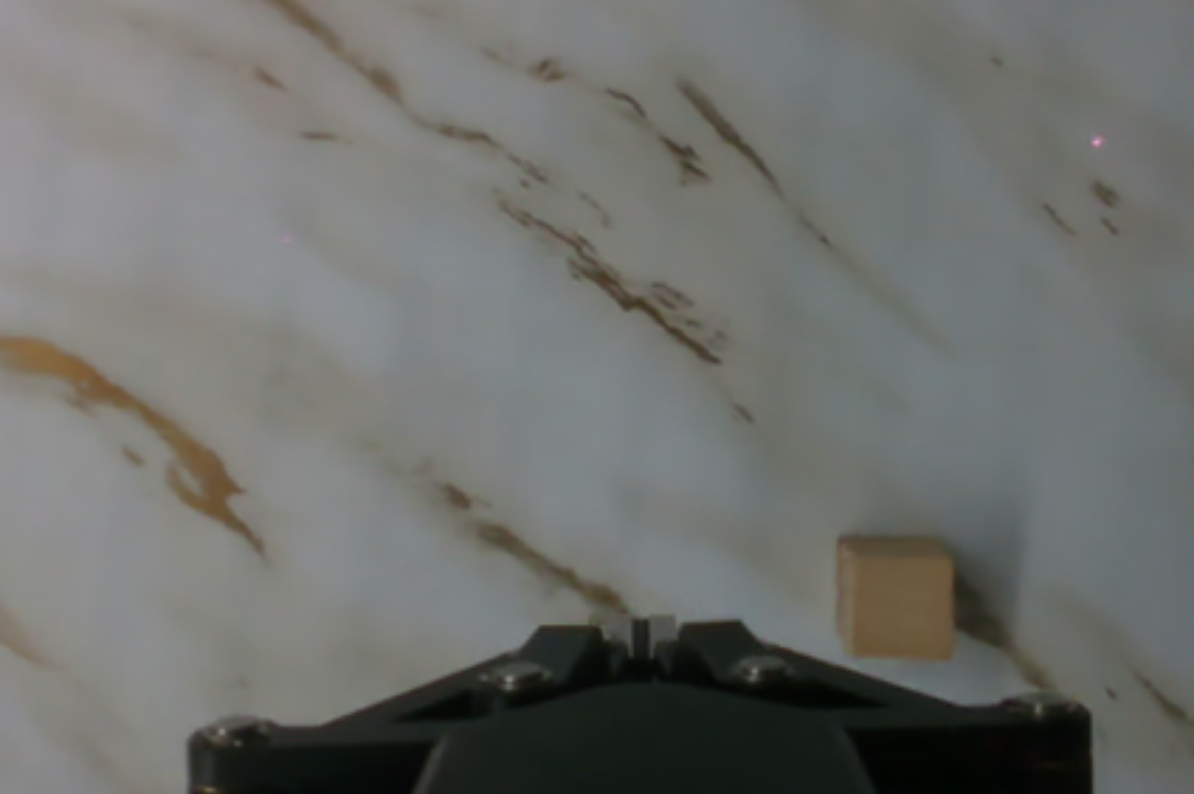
The block at 896,570 width?
(A) 2.2 inches
(B) 6.7 inches
(C) 1.3 inches
(D) 3.8 inches
(C) 1.3 inches

